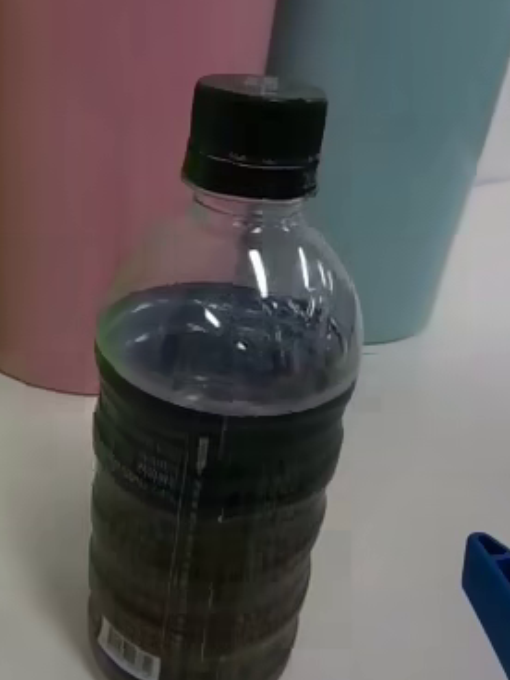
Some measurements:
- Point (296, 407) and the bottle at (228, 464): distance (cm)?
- 2.1 cm
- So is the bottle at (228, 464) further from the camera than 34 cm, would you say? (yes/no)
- no
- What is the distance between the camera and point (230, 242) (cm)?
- 16.7 cm
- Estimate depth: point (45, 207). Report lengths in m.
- 0.319 m
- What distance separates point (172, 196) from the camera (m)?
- 0.329 m
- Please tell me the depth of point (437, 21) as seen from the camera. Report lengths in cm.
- 36.3 cm
